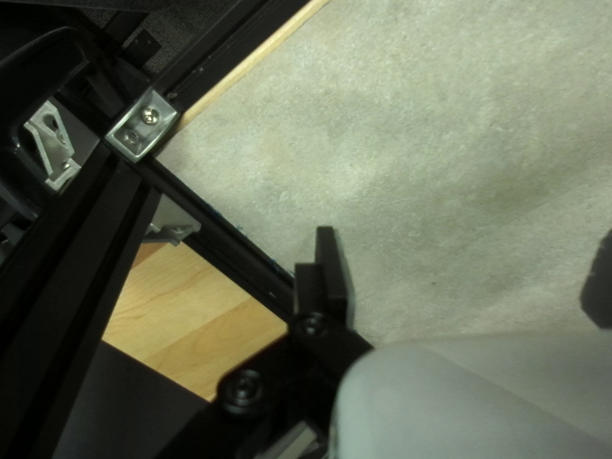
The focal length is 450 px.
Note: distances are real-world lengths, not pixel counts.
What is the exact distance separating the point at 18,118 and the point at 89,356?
155 mm

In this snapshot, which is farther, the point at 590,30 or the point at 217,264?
the point at 217,264

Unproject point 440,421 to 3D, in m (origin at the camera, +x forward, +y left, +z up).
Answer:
(0.069, -0.020, -0.029)

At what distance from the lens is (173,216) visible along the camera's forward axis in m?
0.236

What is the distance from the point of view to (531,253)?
30.1cm

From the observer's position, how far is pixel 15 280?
146 mm

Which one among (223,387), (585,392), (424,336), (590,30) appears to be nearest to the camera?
(585,392)

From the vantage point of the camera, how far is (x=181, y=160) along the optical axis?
0.246m

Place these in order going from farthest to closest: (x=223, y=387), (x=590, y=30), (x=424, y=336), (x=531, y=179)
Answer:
(x=424, y=336)
(x=531, y=179)
(x=590, y=30)
(x=223, y=387)

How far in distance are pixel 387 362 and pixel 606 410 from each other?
0.104 feet

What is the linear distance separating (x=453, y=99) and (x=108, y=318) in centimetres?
19.0

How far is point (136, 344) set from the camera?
13.66 inches

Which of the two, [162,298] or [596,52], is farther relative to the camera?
[162,298]

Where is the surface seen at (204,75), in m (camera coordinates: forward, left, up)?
(0.222, 0.050, 0.076)

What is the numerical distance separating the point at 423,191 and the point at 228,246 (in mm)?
118

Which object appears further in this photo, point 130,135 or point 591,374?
point 130,135

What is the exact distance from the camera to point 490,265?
30.7 centimetres

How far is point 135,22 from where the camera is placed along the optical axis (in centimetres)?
101.5

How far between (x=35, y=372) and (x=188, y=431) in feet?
0.246

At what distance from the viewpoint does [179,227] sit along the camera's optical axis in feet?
0.796

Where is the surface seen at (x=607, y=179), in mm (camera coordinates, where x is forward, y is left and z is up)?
(268, -170, 28)

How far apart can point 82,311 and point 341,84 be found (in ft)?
0.509

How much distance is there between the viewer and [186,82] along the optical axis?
0.734 feet
